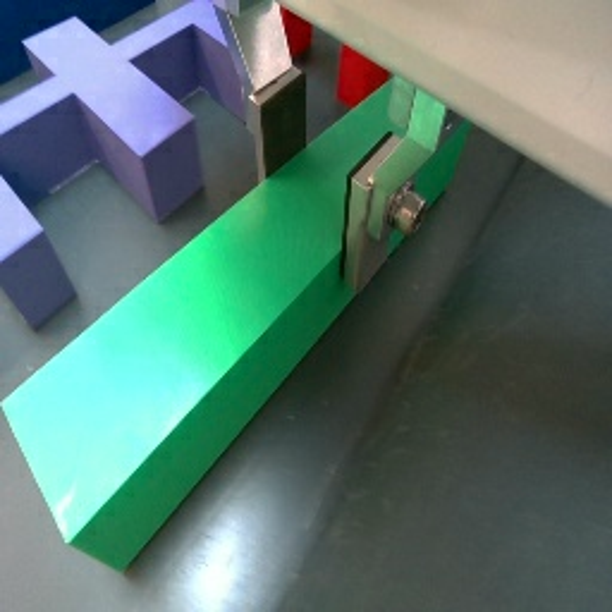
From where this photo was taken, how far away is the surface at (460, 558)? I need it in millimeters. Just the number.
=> 88
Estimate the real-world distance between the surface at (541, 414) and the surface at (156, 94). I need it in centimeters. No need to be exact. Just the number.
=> 18
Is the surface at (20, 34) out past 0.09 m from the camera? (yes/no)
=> Yes.
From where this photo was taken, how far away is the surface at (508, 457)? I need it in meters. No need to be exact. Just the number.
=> 0.10
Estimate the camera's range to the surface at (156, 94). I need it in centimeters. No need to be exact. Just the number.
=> 18
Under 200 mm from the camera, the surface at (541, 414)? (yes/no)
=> Yes.
